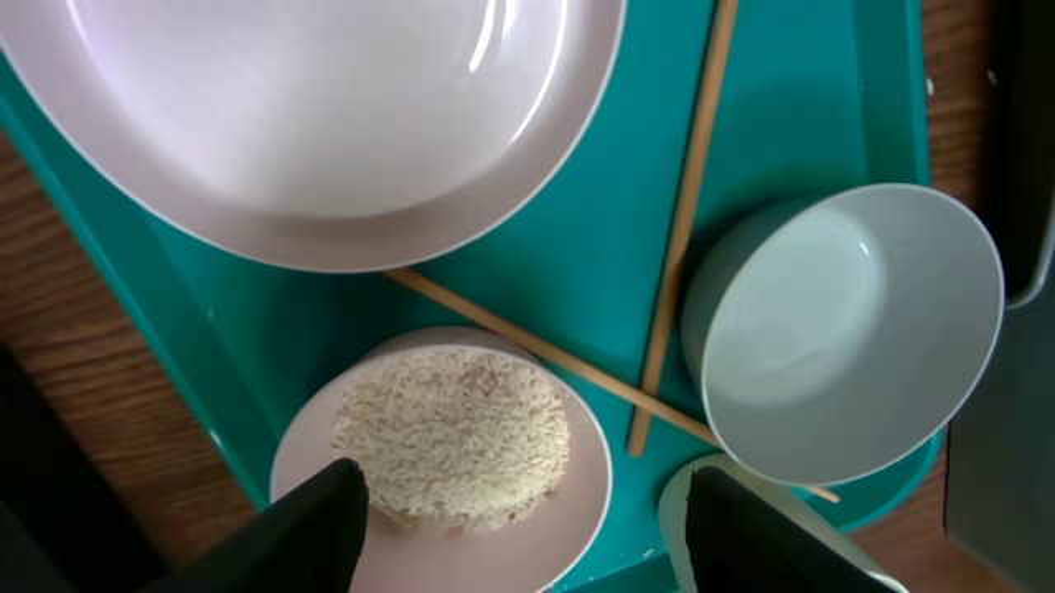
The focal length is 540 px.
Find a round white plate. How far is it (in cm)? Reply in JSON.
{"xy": [335, 132], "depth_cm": 18.5}
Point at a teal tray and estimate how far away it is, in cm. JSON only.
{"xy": [254, 328], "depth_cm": 20.9}
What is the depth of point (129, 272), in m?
0.185
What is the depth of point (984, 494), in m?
0.269
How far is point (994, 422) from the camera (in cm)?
25.2
